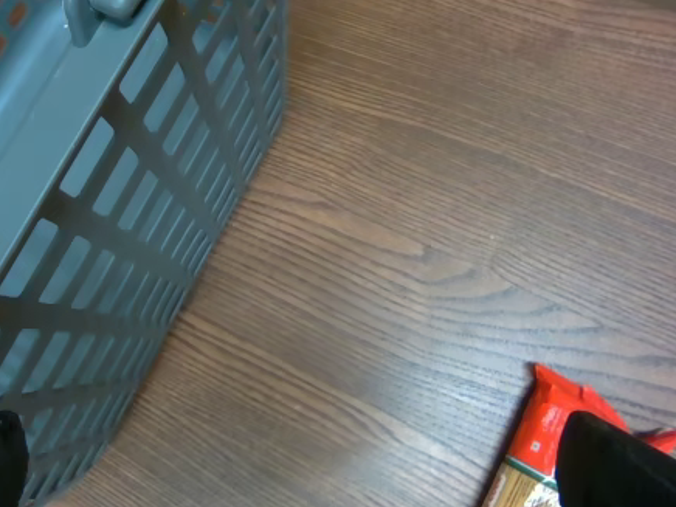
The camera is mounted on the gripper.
Across and up/down, how far is the grey basket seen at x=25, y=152 from where the TCP is pointing? Roughly is fine. Don't use digits.
left by seven centimetres; up by four centimetres
After going 9 centimetres forward, am I still short of the grey basket?
no
